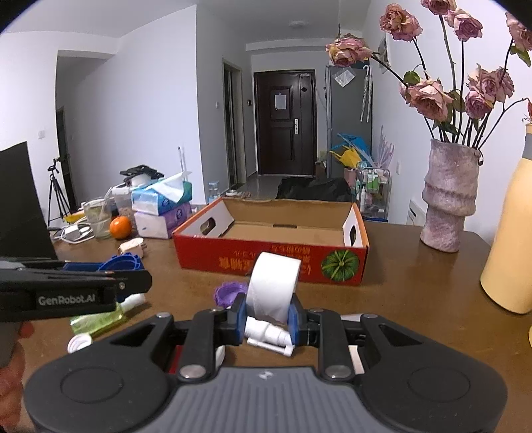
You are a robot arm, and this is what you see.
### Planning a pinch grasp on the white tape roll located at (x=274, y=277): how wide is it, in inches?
approximately 0.9 in

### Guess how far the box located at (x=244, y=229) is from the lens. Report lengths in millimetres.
approximately 606 mm

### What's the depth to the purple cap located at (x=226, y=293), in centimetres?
approximately 35.8 cm

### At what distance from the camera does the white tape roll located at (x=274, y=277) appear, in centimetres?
approximately 13.1 cm

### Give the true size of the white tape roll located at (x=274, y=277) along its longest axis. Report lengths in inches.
approximately 1.5 in

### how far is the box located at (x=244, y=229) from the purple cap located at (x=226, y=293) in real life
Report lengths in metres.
approximately 0.270 m

